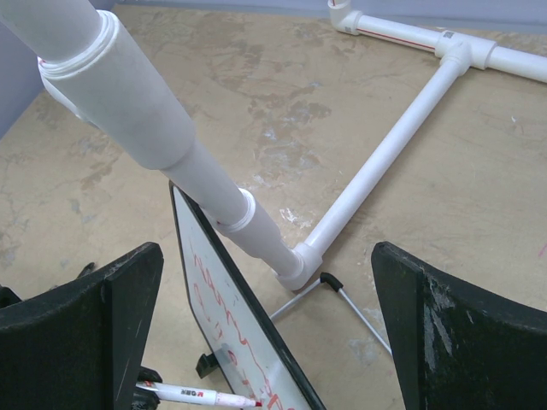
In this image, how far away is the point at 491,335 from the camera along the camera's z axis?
69 mm

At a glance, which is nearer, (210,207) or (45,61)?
(45,61)

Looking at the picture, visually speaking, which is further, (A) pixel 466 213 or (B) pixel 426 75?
(B) pixel 426 75

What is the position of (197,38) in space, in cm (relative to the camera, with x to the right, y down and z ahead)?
(-13.8, -30.4, 67.6)

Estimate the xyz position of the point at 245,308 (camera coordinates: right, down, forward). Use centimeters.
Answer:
(-1.5, 5.7, 20.2)

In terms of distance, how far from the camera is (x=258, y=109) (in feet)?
1.803

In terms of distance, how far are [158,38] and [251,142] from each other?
1.158 feet

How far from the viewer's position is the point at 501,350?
66mm

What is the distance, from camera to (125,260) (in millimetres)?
116

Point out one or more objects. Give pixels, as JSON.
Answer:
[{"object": "marker", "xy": [192, 395]}, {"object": "board", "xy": [231, 316]}]

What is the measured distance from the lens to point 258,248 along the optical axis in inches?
11.19

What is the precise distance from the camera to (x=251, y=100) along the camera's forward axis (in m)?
0.563

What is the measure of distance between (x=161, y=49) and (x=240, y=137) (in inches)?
11.67

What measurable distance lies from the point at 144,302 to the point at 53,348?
5.4 centimetres

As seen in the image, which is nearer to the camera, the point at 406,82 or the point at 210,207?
the point at 210,207

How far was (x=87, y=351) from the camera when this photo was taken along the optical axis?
3.45 inches

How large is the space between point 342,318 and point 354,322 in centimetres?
1.3

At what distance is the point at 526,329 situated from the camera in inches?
2.45
